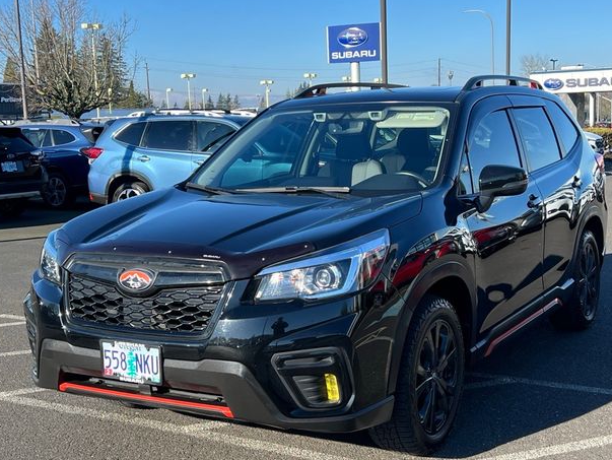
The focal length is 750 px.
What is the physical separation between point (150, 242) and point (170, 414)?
1.33 metres

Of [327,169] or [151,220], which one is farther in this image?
[327,169]

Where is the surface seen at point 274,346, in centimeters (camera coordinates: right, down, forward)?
(-13, 47, 304)

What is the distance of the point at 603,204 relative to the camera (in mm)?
6030

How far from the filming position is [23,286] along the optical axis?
7.76 metres

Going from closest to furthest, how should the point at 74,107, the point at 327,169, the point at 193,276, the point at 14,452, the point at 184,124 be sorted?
the point at 193,276 < the point at 14,452 < the point at 327,169 < the point at 184,124 < the point at 74,107

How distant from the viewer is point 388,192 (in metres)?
4.00

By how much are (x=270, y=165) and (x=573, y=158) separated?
7.57 feet

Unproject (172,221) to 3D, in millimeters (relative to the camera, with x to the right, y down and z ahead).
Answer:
(-648, -39, 3642)

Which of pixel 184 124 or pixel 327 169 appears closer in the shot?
pixel 327 169

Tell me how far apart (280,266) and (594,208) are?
3.47m

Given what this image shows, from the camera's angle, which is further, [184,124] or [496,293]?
[184,124]

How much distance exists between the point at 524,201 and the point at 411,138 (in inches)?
31.8

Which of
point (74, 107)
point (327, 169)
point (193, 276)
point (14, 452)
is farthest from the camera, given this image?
point (74, 107)

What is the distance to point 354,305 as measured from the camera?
3.09 meters

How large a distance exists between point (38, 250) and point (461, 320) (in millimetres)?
7676

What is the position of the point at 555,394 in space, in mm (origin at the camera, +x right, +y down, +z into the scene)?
(1494, 984, 4482)

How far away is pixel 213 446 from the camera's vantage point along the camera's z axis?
12.5 feet

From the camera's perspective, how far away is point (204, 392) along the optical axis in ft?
10.4

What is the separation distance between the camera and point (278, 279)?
3.12 m

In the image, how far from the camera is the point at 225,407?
3.14 metres

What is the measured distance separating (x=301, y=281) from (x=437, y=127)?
5.33 feet

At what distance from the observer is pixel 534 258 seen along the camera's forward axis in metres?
4.61
